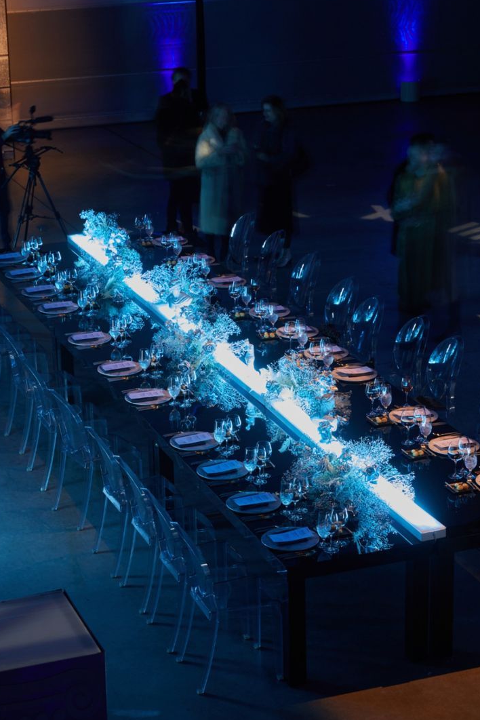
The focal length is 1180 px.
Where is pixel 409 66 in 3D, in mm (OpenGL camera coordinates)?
(3009, 5217, -21051)

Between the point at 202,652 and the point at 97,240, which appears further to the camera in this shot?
the point at 97,240

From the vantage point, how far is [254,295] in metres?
8.06

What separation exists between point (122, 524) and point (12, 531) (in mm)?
647

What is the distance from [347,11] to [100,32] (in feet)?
14.3

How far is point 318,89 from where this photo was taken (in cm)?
2069

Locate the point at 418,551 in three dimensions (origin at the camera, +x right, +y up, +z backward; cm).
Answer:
(77, -82, -507)

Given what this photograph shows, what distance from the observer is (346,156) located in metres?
16.4

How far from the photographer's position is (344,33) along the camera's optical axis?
20.5 m

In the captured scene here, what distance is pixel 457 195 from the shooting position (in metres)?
8.53

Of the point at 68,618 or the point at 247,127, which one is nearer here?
the point at 68,618

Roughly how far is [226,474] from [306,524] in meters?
0.59

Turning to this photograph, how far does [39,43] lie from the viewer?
18656mm

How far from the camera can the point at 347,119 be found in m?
19.3

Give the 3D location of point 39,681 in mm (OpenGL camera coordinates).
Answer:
(-679, -1088, -4004)

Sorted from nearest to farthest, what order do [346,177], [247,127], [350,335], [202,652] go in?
[202,652]
[350,335]
[346,177]
[247,127]

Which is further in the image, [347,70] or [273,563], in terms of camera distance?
[347,70]

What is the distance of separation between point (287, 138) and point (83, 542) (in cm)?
478

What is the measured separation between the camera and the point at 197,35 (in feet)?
57.9

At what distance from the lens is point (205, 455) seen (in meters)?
5.90

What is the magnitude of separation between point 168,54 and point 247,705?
15926mm

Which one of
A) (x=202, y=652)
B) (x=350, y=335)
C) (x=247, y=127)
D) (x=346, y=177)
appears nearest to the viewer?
(x=202, y=652)

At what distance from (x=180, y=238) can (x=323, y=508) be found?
14.6 feet
